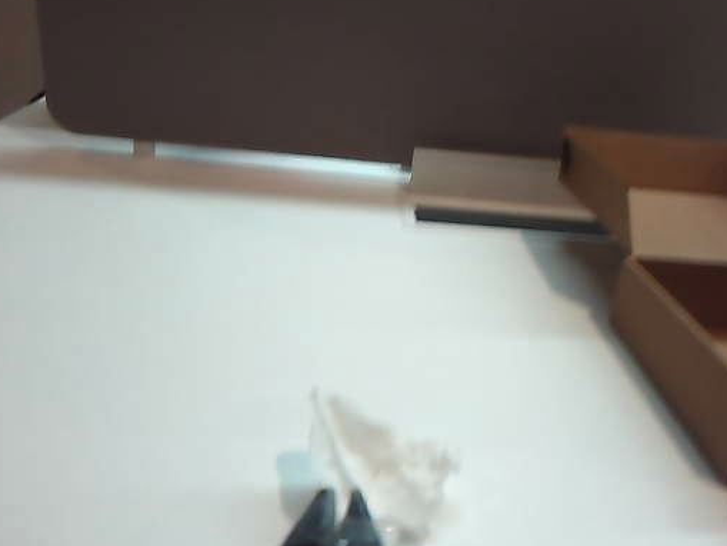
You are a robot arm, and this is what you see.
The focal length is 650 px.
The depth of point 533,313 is fifty-three centimetres.
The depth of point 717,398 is thirty-eight centimetres.
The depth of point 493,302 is fifty-five centimetres.
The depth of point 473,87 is seventy-four centimetres.
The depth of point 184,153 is eighty-two centimetres.
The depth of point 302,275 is fifty-six centimetres.
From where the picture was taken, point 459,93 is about seventy-four centimetres away.
